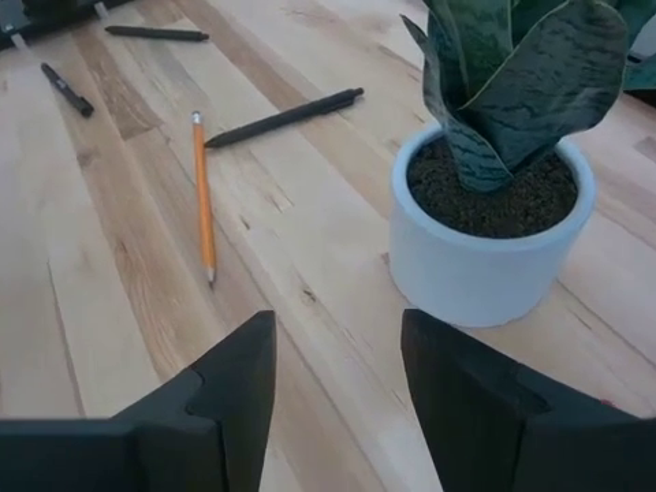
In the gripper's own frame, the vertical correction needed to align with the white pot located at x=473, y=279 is 3.4 centimetres down.
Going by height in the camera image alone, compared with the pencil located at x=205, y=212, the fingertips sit lower.
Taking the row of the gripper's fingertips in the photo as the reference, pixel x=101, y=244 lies above it.
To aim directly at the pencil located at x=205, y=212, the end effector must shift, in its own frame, down.
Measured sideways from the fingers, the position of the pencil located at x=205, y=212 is 8.0 centimetres left.
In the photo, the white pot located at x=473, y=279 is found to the right of the gripper.
